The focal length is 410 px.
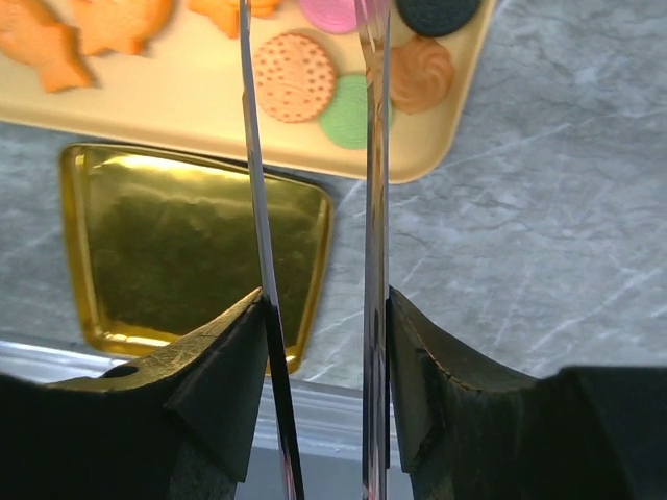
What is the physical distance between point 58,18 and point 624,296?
43.3cm

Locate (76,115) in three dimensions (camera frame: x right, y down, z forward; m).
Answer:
(-0.161, -0.081, 0.246)

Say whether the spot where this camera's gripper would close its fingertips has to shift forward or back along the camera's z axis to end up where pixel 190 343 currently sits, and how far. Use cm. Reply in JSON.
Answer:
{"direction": "back", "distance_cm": 5.5}

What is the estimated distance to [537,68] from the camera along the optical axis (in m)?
0.244

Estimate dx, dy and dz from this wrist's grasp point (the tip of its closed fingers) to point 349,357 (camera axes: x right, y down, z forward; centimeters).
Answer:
(1.3, 7.7, 20.7)

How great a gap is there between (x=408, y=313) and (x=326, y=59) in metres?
0.163

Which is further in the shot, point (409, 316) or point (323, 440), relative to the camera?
point (323, 440)

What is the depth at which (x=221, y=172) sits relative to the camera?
10.52 inches

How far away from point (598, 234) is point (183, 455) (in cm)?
32.1

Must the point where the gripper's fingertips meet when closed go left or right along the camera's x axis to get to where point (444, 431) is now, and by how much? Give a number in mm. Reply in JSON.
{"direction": "right", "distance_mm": 21}

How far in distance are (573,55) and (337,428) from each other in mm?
362

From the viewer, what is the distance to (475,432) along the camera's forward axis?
0.052 metres

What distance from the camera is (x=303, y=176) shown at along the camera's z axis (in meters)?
0.270

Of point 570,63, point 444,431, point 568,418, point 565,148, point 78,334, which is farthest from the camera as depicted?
point 78,334

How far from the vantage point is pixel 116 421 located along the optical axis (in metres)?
0.050

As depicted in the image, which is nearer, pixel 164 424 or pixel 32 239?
pixel 164 424

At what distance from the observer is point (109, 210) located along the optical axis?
27.9 cm

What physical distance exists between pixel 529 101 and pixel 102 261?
314 mm

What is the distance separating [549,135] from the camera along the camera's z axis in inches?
10.39

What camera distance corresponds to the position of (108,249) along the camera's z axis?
0.295 m

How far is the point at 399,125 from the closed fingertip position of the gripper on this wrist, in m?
0.146

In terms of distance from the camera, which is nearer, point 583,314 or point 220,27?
point 220,27

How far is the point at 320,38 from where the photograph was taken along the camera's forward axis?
0.746ft

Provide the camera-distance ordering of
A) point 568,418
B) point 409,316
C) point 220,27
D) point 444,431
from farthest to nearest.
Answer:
1. point 220,27
2. point 409,316
3. point 444,431
4. point 568,418

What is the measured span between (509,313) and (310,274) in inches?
6.59

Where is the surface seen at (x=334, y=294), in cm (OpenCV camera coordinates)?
(-0.6, 3.6, 32.2)

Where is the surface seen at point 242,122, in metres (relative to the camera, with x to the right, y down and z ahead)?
(-0.061, -0.077, 0.251)
